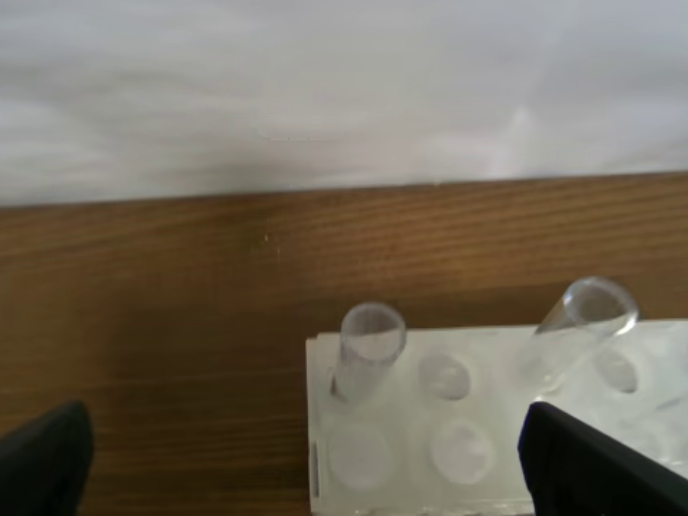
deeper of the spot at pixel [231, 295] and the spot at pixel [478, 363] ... the spot at pixel [231, 295]
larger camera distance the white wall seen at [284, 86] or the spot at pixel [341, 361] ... the white wall seen at [284, 86]
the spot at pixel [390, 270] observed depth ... 11 inches
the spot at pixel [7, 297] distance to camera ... 10 inches
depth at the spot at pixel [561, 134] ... 12 inches
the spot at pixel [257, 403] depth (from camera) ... 9 inches
